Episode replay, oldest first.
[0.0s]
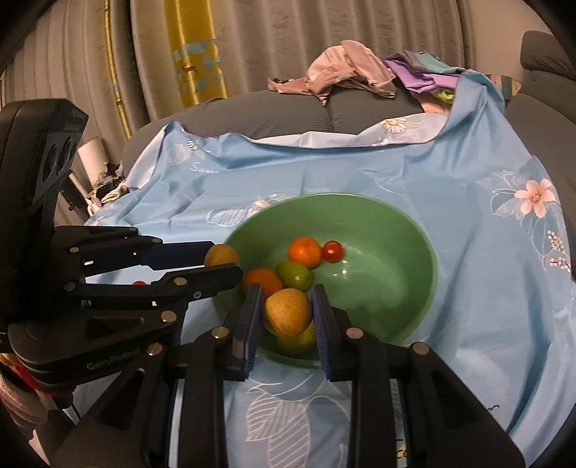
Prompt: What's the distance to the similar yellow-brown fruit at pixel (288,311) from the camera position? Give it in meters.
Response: 0.101

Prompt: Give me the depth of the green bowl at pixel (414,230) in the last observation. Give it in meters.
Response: 0.192

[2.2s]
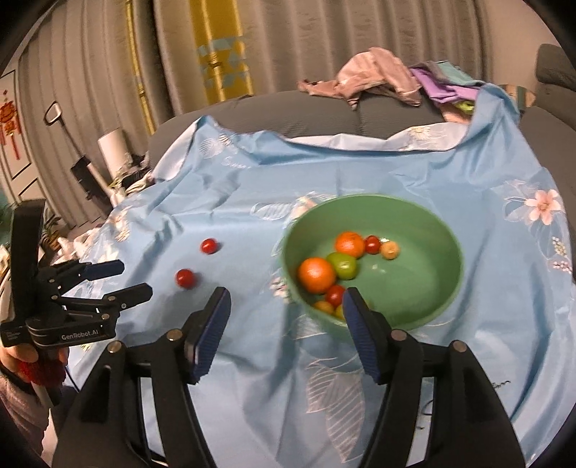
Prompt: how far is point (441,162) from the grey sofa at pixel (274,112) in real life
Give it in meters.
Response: 0.484

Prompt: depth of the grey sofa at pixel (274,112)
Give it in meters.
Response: 0.579

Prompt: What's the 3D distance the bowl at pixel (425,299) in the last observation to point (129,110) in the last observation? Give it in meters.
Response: 1.556

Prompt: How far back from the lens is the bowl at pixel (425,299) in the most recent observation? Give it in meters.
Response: 0.226

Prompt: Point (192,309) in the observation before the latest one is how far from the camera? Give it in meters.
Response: 0.246

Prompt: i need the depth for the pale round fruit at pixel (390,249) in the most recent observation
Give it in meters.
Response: 0.282

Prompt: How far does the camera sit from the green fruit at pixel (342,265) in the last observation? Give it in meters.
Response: 0.267

